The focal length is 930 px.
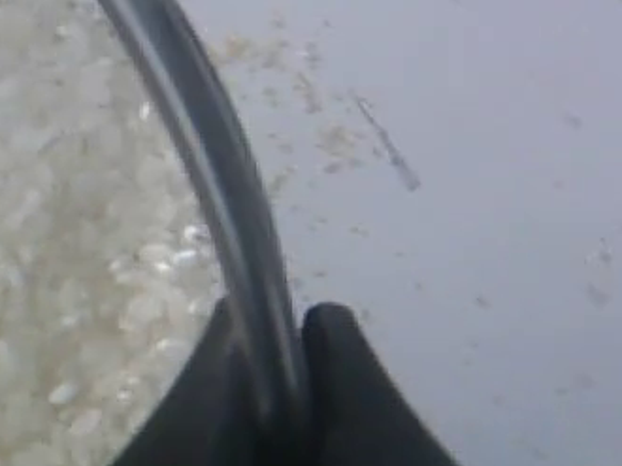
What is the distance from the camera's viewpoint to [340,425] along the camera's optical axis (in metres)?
0.099

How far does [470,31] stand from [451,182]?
4.9 centimetres

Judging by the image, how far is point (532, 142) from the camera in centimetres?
30.0

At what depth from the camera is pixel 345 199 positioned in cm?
29.4

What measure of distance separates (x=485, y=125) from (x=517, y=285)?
0.171 ft

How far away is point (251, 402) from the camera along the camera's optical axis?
0.099m

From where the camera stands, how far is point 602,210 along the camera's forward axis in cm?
30.3

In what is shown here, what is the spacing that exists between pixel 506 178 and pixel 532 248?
0.024m

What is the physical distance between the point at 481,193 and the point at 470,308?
0.037m

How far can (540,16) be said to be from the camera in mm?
300

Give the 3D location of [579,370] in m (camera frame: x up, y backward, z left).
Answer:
(-0.044, -0.303, -0.085)

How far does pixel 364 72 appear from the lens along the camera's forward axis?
294 millimetres

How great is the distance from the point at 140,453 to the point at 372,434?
0.075ft

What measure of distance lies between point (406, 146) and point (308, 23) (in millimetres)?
50

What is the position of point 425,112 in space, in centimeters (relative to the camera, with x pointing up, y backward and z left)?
(3.9, -29.6, -3.7)

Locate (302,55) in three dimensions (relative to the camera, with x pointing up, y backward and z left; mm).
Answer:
(56, -291, 3)

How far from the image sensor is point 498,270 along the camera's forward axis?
29.9 cm

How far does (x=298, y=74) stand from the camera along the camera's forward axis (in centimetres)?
29.1
